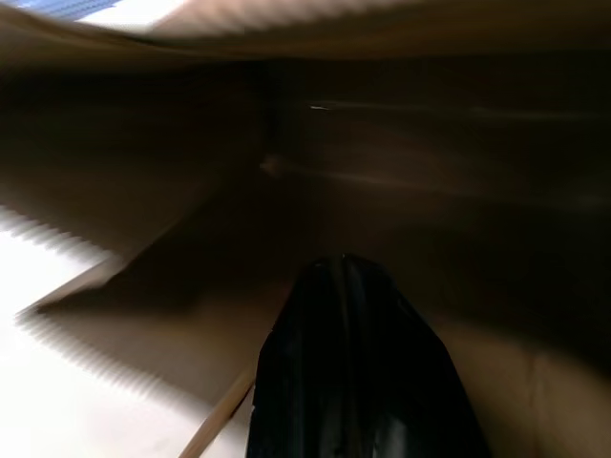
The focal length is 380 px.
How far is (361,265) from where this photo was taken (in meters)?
0.082
